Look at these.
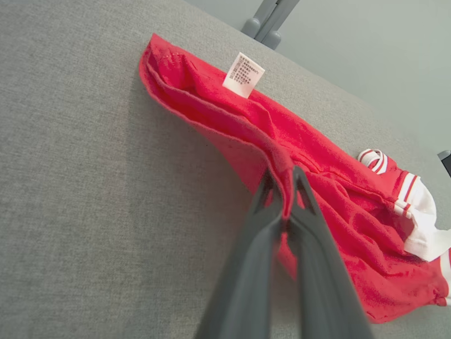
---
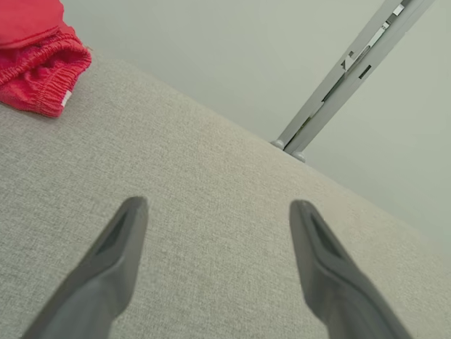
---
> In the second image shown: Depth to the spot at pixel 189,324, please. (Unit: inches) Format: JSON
{"answer_in": 8.6}
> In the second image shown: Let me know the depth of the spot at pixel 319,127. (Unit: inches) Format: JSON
{"answer_in": 35.8}
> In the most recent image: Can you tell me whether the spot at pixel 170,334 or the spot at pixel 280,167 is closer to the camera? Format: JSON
{"answer": "spot at pixel 170,334"}
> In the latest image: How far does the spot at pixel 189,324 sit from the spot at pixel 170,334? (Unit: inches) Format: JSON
{"answer_in": 0.6}
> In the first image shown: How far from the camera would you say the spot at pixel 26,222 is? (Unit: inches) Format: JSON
{"answer_in": 6.5}
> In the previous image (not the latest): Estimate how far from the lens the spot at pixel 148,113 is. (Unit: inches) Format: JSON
{"answer_in": 9.0}
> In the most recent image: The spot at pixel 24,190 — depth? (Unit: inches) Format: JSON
{"answer_in": 8.8}
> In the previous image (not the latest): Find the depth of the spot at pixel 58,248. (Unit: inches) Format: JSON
{"answer_in": 6.5}
